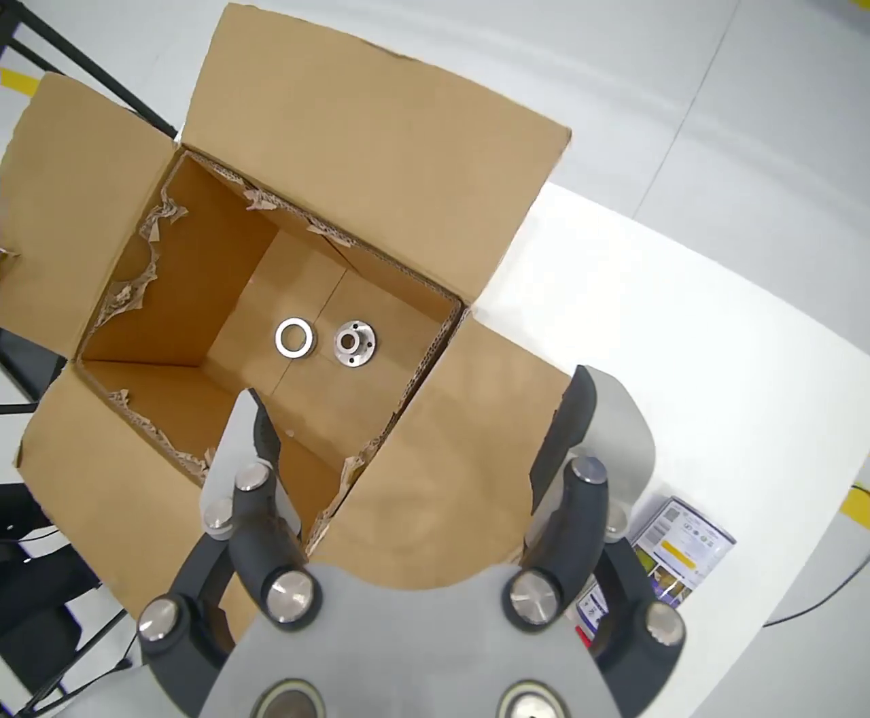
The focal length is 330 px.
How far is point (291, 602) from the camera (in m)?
0.054
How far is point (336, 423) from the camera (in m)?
0.404
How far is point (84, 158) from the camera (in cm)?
26.1
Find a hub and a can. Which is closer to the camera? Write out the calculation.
Hub: pixel (354, 345), depth ≈ 40.3 cm
Can: pixel (668, 551), depth ≈ 29.4 cm
Comparison: 29.4 < 40.3
Answer: can
